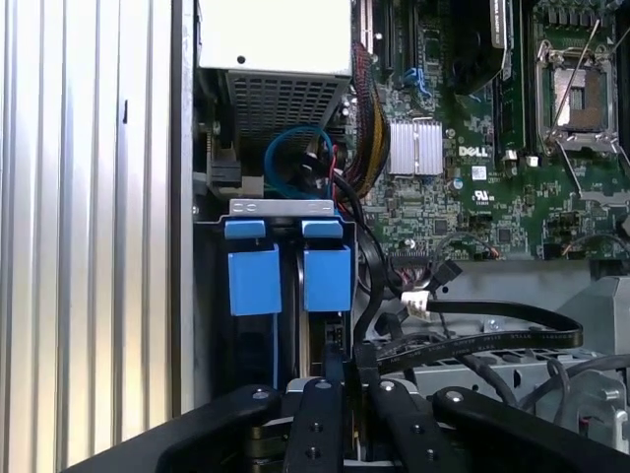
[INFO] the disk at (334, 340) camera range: 17.1 cm.
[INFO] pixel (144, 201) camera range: 30.3 cm.
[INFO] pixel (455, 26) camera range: 29.9 cm.
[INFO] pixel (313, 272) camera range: 16.5 cm.
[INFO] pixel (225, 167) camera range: 17.6 cm.
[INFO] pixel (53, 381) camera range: 28.9 cm.
